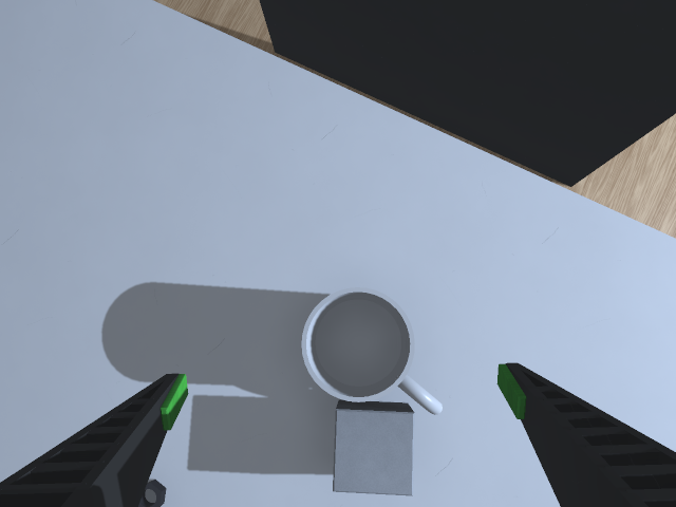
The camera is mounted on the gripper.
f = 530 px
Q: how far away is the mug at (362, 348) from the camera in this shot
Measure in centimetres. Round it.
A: Approximately 41 cm.
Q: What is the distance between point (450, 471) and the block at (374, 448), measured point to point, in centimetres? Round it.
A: The distance is about 8 cm.
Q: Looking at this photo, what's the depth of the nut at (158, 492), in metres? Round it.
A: Maybe 0.39 m.
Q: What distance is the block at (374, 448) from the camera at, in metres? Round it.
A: Its depth is about 0.35 m.
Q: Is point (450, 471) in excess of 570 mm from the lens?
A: nope
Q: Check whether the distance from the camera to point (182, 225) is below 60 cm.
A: yep
